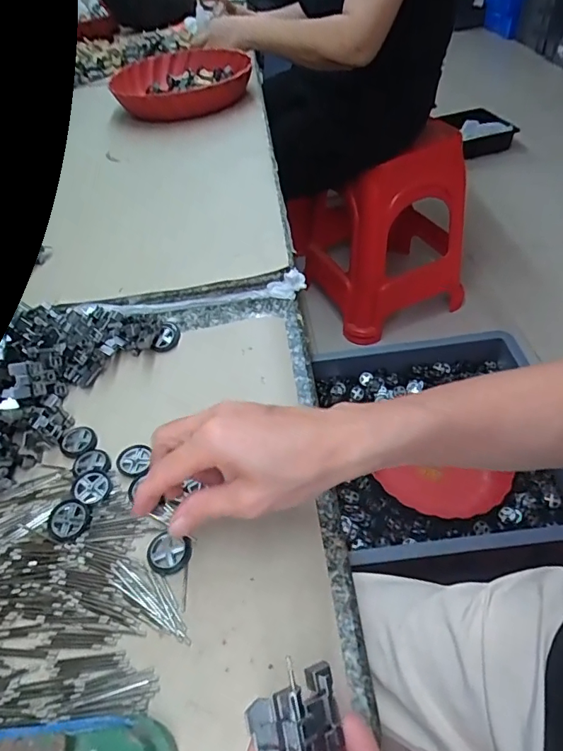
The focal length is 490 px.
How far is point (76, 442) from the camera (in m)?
0.38
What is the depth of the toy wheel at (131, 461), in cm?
36.8
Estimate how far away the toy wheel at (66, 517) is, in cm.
33.6
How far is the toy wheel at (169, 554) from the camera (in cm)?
31.6
